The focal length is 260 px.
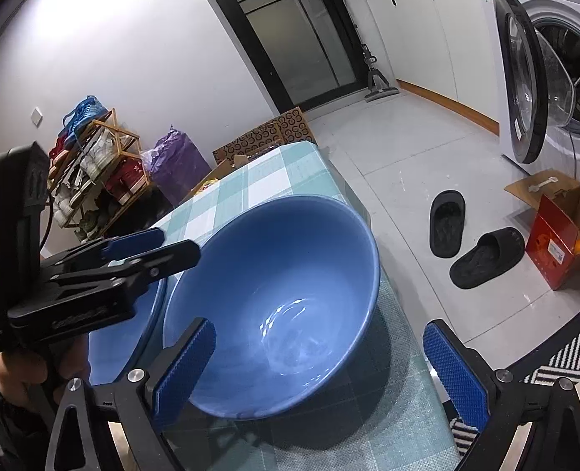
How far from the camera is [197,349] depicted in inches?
3.77

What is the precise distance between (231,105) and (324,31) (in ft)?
3.29

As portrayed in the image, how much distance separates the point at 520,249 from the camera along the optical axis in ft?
1.67

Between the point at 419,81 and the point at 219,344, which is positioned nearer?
the point at 219,344

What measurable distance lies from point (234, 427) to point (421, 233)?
768 mm

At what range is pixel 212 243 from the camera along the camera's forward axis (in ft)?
0.75

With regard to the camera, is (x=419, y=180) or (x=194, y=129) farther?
(x=194, y=129)

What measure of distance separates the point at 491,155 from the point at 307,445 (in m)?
1.18

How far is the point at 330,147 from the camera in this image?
55.23 inches

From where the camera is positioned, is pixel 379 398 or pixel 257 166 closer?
pixel 379 398

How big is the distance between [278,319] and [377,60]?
2.00 metres

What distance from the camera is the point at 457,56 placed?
2.599ft

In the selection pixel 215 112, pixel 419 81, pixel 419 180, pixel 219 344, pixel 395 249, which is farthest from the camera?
pixel 419 81

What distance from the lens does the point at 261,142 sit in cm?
120.4

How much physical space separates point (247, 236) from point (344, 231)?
94 mm

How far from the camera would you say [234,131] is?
1216 mm

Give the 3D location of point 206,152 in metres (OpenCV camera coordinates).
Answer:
(-0.448, -0.439, 1.256)

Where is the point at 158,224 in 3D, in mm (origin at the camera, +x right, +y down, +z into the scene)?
(-336, -33, 593)

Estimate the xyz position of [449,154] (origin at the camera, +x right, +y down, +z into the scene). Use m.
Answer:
(0.685, -0.373, 0.927)

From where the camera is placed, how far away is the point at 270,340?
219mm

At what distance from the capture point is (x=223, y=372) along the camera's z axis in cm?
17.4

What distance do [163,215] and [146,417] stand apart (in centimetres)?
127.5

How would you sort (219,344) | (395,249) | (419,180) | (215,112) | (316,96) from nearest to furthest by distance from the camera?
(219,344), (395,249), (419,180), (215,112), (316,96)
